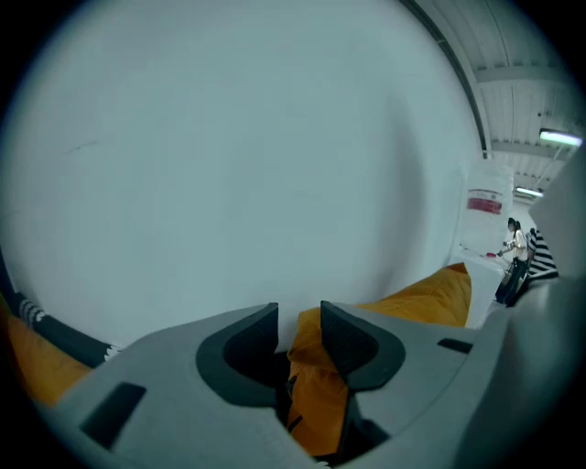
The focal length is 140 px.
the surface at x=319, y=225 depth:
19.7 centimeters
which nearer the surface at x=421, y=206 or the surface at x=291, y=317:
The surface at x=291, y=317
the surface at x=389, y=213 vs the surface at x=371, y=162 nearer:
The surface at x=371, y=162
camera-nearest of the surface at x=168, y=267 and the surface at x=392, y=200:
The surface at x=168, y=267
